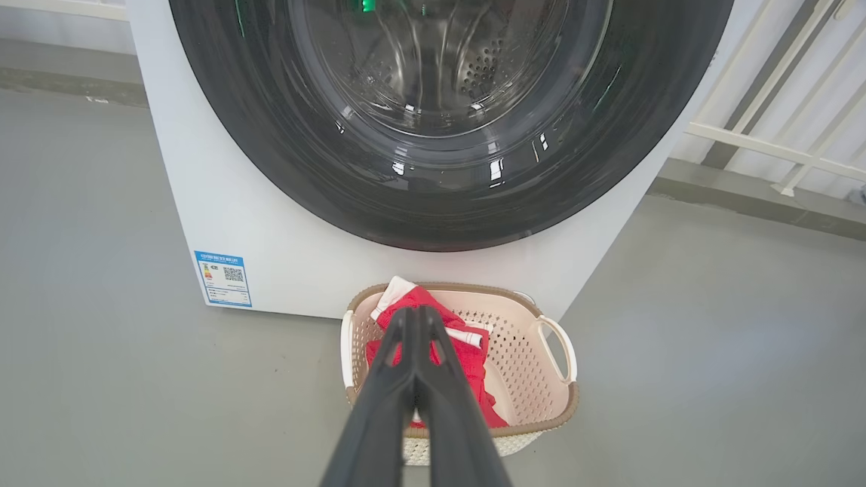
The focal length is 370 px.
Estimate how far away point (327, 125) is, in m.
0.408
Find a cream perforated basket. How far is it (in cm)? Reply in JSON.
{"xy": [534, 393], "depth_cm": 55.6}
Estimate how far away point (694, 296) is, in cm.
97.6
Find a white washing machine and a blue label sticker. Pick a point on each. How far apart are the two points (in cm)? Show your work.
White washing machine: pixel (417, 136), depth ~ 43.4 cm
Blue label sticker: pixel (219, 267), depth ~ 53.4 cm
Gap across the image ~ 32.9 cm
Depth gap = 53.4 - 43.4 = 10.0 cm
Straight-line distance = sqrt(gap across the image**2 + depth gap**2) = sqrt(32.9**2 + 10.0**2) = 34.4 cm
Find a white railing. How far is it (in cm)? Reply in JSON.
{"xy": [786, 140], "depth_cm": 128.4}
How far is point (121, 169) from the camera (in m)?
0.750
